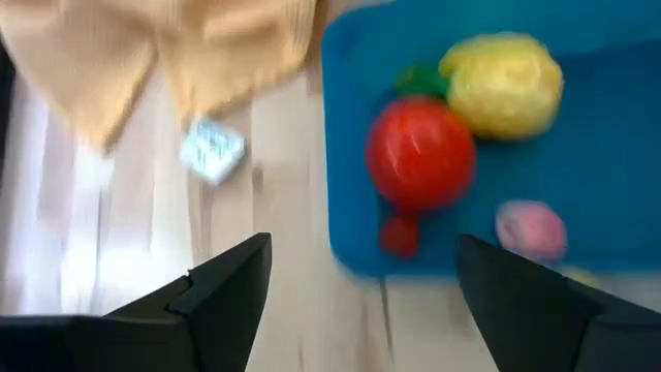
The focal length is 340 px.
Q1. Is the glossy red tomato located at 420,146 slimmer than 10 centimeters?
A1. Yes.

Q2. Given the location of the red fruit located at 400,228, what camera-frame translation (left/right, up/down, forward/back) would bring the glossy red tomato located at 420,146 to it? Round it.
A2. Left by 1 centimeter, down by 4 centimeters, forward by 2 centimeters.

